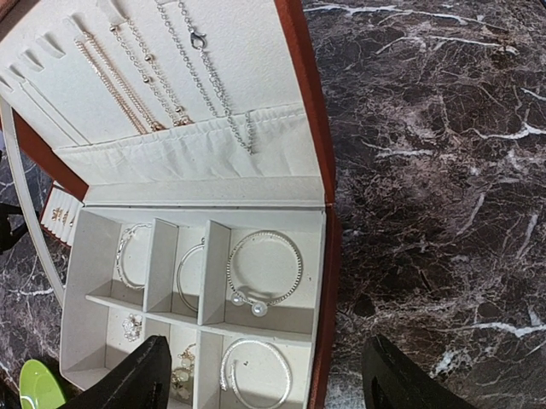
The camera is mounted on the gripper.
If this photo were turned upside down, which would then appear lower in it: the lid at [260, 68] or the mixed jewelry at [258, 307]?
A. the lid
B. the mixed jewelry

A.

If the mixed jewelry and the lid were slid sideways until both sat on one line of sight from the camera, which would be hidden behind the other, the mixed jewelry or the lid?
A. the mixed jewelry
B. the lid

A.

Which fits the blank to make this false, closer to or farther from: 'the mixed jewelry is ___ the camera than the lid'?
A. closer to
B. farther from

A.

